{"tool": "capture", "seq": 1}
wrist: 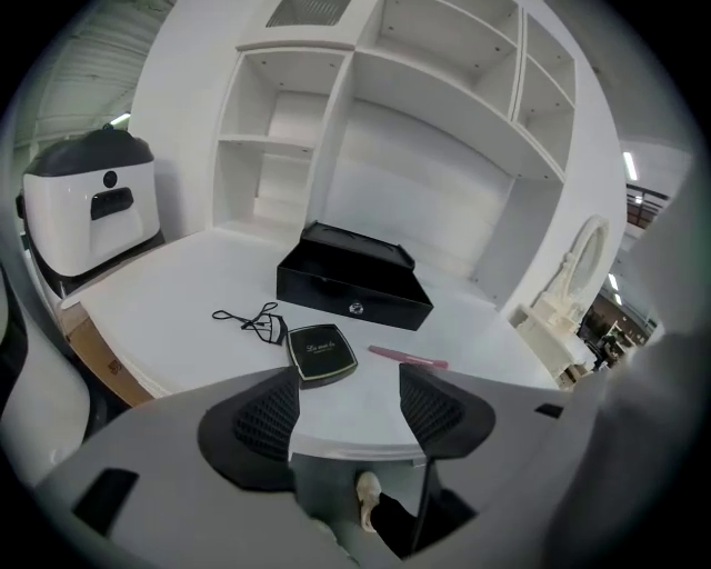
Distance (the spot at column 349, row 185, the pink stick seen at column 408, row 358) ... 0.564 m.
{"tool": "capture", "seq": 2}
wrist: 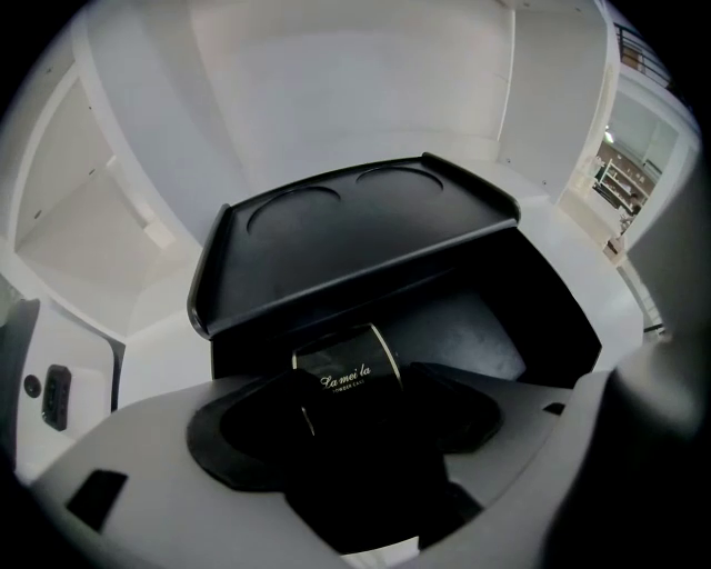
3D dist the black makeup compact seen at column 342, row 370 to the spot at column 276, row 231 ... 0.108 m.
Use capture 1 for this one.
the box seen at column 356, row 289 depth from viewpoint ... 0.224 m.
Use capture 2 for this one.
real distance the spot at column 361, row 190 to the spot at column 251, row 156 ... 0.260 m.
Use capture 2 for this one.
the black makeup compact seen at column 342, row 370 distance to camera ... 0.103 m.
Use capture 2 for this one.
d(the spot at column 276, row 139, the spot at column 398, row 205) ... 0.281 m.
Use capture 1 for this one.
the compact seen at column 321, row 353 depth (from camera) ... 0.158 m.
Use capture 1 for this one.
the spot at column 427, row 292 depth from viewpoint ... 0.424 m.
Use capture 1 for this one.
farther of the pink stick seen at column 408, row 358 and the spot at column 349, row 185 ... The spot at column 349, row 185.
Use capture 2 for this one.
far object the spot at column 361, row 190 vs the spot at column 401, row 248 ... The spot at column 361, row 190.
